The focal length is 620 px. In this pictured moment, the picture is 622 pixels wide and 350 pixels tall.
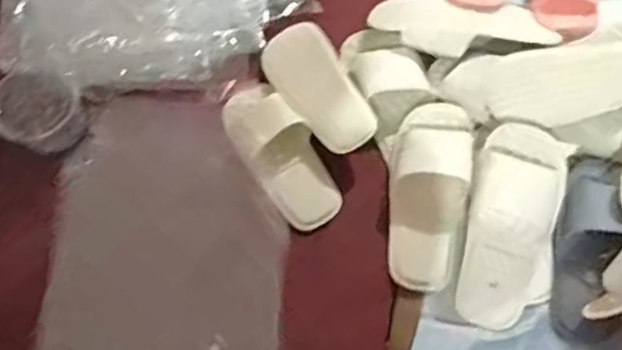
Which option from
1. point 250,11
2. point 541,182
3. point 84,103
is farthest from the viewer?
point 250,11

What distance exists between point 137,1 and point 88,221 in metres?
0.32

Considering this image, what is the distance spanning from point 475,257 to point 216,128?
1.224 ft

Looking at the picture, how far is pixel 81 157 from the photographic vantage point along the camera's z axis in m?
0.83

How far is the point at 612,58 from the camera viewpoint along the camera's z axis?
760mm

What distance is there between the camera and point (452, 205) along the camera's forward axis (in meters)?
0.78

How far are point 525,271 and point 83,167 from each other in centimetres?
58.4

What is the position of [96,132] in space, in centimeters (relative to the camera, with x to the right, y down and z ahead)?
(-29.0, -5.8, 83.6)

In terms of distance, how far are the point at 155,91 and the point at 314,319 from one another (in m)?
0.37

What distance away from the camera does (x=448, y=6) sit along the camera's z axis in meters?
0.89

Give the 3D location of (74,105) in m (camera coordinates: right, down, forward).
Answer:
(-0.314, -0.092, 0.816)

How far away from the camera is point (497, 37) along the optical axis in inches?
33.72

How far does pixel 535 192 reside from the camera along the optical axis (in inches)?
29.34

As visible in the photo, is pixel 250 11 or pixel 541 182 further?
pixel 250 11

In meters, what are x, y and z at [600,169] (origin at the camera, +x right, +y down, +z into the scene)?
(0.370, -0.007, 0.789)

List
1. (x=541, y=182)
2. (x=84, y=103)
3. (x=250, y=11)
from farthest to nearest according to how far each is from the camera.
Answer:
(x=250, y=11) → (x=84, y=103) → (x=541, y=182)

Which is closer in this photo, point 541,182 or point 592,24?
point 541,182

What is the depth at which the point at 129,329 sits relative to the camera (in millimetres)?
756

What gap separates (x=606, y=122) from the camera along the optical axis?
0.77 metres

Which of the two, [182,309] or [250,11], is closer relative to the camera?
[182,309]

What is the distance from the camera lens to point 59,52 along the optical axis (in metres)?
0.81

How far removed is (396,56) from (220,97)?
25.0cm

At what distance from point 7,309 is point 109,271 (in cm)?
12.9
